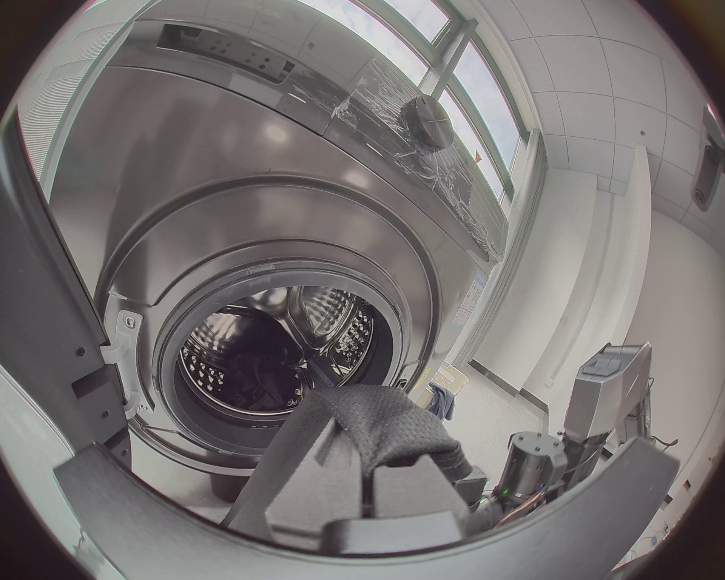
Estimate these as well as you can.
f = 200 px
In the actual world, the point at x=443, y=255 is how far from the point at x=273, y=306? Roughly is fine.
The point at x=443, y=255 and the point at x=273, y=306 are 39 centimeters apart.
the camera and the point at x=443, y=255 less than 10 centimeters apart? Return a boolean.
false
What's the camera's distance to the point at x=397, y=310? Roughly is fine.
Looking through the camera, the point at x=397, y=310 is about 24 centimeters away.
